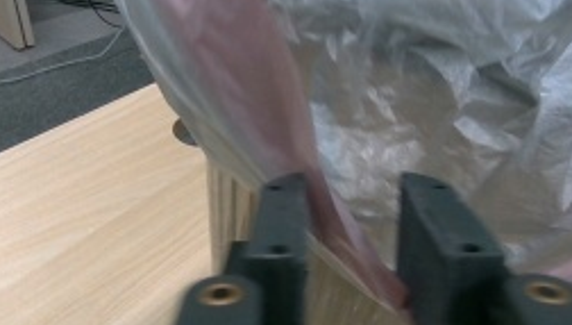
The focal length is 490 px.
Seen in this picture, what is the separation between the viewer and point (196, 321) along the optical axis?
0.213ft

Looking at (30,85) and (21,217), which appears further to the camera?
(30,85)

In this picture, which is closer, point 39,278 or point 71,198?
point 39,278

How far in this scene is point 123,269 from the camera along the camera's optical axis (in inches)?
13.90

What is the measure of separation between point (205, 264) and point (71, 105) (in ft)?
4.186

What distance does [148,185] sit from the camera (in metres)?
0.414

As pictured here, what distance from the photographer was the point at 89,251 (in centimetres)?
36.0

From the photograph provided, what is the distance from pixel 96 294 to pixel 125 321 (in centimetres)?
3.0

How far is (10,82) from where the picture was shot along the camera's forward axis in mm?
1517

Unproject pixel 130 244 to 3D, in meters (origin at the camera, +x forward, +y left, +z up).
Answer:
(0.369, 0.114, -0.061)

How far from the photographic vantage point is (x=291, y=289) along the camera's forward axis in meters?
0.077

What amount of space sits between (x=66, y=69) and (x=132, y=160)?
1.340 meters

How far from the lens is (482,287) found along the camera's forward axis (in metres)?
0.075

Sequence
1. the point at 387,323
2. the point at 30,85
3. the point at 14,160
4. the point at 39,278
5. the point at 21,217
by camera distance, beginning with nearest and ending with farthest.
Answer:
1. the point at 387,323
2. the point at 39,278
3. the point at 21,217
4. the point at 14,160
5. the point at 30,85

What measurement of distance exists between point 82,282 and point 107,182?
95 mm

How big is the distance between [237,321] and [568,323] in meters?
0.043

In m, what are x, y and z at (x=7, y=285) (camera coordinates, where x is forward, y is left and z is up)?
(0.332, 0.183, -0.081)

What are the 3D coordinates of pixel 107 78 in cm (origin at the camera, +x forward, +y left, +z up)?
(160.6, 56.3, 26.6)

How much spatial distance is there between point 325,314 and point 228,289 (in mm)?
169

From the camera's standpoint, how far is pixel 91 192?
401 mm

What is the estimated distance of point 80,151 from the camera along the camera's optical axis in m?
0.429

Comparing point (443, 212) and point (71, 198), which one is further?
point (71, 198)

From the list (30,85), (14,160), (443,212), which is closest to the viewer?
(443,212)
